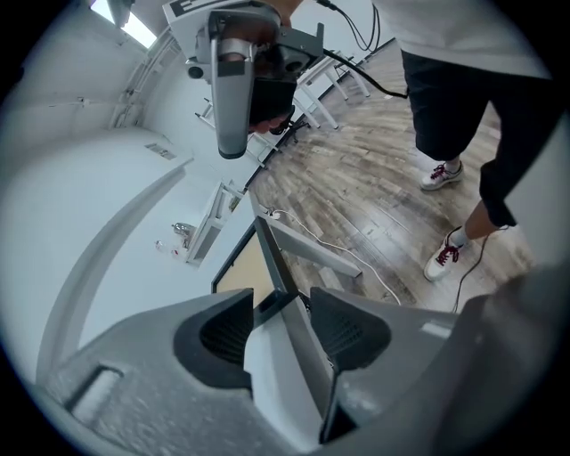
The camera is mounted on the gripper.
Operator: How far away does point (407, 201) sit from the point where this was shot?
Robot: 0.63 meters
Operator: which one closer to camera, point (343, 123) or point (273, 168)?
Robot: Point (343, 123)
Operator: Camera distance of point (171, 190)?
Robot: 1.50 meters
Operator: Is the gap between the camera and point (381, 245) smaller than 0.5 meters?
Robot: No
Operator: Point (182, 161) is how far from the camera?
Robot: 1.93 meters
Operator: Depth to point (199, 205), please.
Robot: 1.75 meters
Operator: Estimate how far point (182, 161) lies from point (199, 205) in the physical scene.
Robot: 1.07 meters
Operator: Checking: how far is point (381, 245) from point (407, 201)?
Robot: 0.31 meters
